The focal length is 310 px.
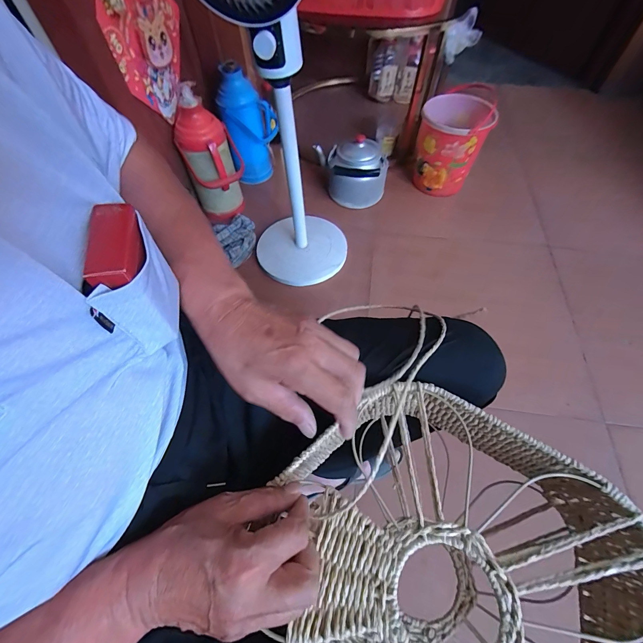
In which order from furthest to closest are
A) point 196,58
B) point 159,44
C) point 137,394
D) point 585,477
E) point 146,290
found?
point 196,58 > point 159,44 > point 585,477 > point 137,394 > point 146,290

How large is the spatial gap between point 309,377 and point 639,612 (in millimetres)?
349

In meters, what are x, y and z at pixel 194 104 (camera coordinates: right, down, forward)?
(-0.355, -0.607, 0.879)

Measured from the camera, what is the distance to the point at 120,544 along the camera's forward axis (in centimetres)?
24.8

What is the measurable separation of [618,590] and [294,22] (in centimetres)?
85.9

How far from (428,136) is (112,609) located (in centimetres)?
129.4

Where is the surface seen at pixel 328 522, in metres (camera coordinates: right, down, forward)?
(0.006, 0.183, 0.286)

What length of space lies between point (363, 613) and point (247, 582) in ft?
0.345

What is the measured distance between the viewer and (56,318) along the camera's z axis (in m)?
0.172

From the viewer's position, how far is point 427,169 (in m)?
1.151

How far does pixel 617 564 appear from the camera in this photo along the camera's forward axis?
25.4cm

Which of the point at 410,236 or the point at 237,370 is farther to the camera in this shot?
the point at 410,236

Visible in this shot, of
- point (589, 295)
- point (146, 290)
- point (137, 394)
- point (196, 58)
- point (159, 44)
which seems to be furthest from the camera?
point (589, 295)

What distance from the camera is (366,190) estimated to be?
3.608 ft

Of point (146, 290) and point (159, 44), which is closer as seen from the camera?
point (146, 290)

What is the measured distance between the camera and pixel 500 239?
3.544 feet

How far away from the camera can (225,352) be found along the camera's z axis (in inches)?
10.34

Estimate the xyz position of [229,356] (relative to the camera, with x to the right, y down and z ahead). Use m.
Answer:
(-0.076, 0.029, 0.261)

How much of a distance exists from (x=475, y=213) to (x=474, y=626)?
1147 mm

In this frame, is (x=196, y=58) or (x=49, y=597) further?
(x=196, y=58)

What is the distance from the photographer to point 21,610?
196 mm

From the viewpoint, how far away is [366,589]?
0.258m

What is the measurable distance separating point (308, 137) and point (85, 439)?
180.8 cm
